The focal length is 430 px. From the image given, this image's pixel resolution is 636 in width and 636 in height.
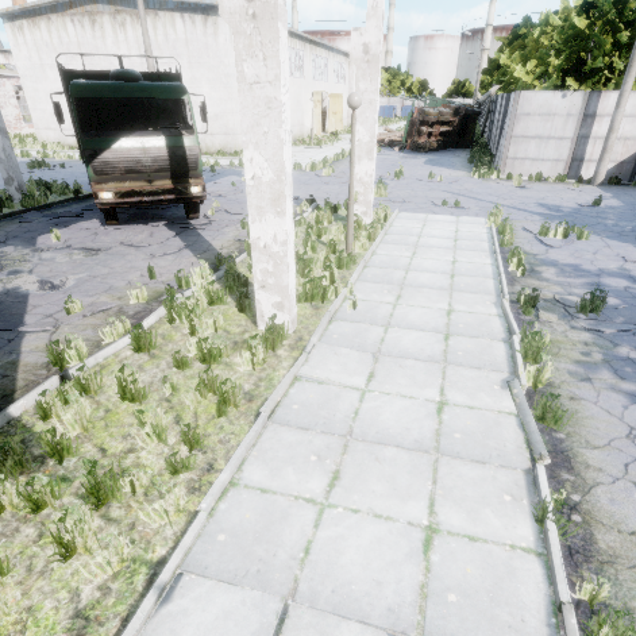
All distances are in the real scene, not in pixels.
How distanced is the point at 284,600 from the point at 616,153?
24713 mm

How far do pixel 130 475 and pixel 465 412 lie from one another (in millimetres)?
3875

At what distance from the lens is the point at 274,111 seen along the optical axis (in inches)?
232

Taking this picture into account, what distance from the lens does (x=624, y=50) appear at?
2025 cm

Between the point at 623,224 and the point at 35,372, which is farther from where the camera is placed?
the point at 623,224

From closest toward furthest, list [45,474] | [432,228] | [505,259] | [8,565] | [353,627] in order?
[353,627], [8,565], [45,474], [505,259], [432,228]

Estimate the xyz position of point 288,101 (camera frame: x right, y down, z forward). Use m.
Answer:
(-0.38, -2.80, 6.03)

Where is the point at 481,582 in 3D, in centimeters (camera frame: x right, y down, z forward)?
(133, 215, 328)

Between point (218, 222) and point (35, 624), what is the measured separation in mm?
12186

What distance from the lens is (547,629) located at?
2941 millimetres

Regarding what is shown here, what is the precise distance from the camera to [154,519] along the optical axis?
3.88m

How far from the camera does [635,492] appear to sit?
4.11 metres

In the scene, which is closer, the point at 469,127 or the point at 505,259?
the point at 505,259

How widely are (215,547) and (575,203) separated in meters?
18.3

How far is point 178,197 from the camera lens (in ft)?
41.7

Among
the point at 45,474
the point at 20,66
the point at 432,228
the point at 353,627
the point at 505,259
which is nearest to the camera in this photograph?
the point at 353,627

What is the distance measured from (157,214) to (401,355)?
11345mm

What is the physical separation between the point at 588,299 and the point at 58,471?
9.26 m

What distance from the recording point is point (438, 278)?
9.57m

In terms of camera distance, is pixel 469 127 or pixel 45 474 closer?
pixel 45 474

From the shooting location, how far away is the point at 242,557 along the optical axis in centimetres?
352

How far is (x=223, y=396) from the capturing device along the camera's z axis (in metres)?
5.30

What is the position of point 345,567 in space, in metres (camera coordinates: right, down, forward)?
(0.23, 2.09, 3.41)
